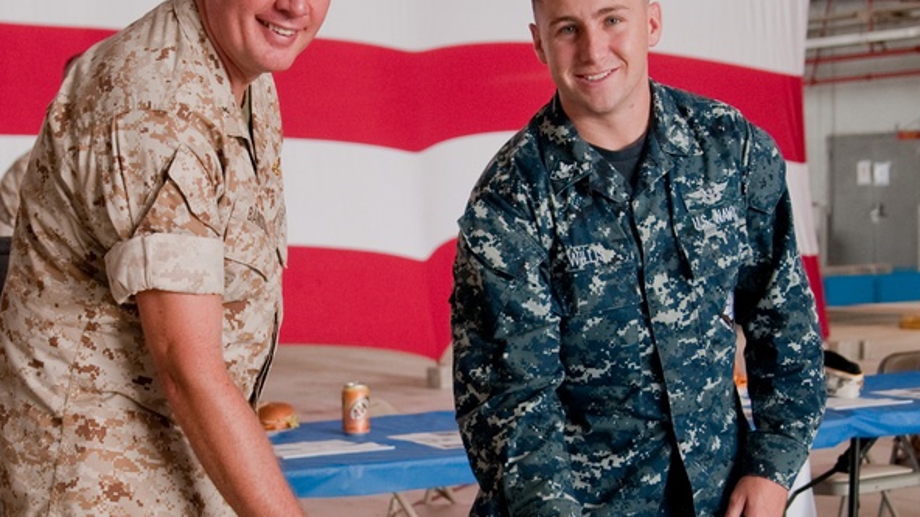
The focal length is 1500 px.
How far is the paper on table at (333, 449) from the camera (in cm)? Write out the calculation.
Edge pixels: (275, 453), (389, 444)
True size ~ 27.9 cm
Size in the image = sqrt((389 - 275)**2 + (453 - 444)**2) = 114 px
Distance from the camera = focal length * true size / size in the image = 1500 * 27.9 / 114 = 367.1 cm
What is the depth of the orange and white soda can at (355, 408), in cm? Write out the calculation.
Edge pixels: (355, 382), (355, 435)
True size ~ 13.8 cm
Size in the image = 435 - 382 = 53 px
Distance from the camera = focal length * true size / size in the image = 1500 * 13.8 / 53 = 390.6 cm
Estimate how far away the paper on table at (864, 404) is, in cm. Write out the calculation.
Edge pixels: (826, 403), (913, 401)
True size ~ 24.7 cm
Size in the image = sqrt((913 - 826)**2 + (403 - 401)**2) = 87 px
Distance from the camera = focal length * true size / size in the image = 1500 * 24.7 / 87 = 425.9 cm
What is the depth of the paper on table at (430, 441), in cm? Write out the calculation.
Edge pixels: (391, 438), (460, 435)
True size ~ 17.6 cm
Size in the image = sqrt((460 - 391)**2 + (438 - 435)**2) = 69 px
Distance from the camera = focal length * true size / size in the image = 1500 * 17.6 / 69 = 382.6 cm
